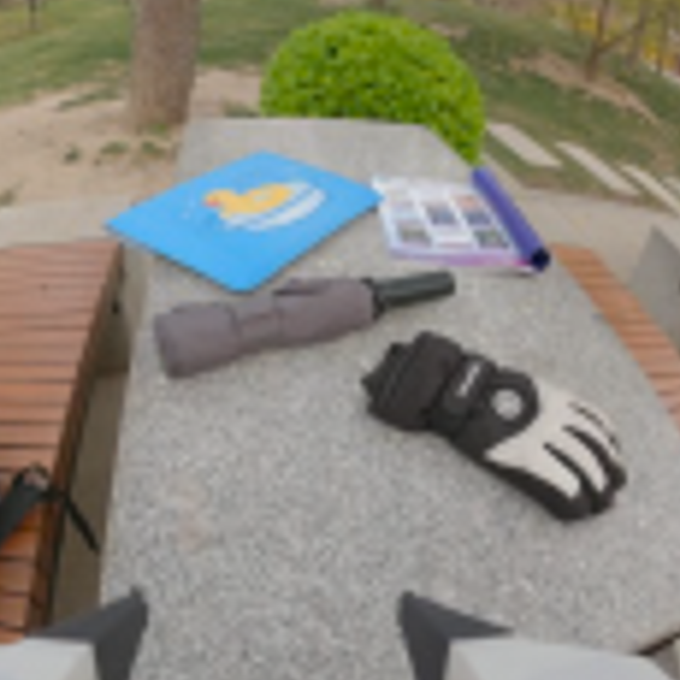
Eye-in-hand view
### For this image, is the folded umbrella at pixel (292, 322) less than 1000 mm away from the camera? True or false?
True.

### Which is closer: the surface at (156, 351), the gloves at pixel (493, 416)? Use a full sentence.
The nearer to the camera, of the surface at (156, 351) and the gloves at pixel (493, 416), is the gloves at pixel (493, 416).

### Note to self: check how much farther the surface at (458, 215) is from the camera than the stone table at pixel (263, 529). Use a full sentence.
From the viewpoint, the surface at (458, 215) is farther than the stone table at pixel (263, 529) by approximately 426 mm.

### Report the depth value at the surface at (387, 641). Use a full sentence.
The z-distance from the camera to the surface at (387, 641) is 303 mm.

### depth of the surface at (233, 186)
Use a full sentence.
Relative to the camera, the surface at (233, 186) sits at a depth of 730 mm.

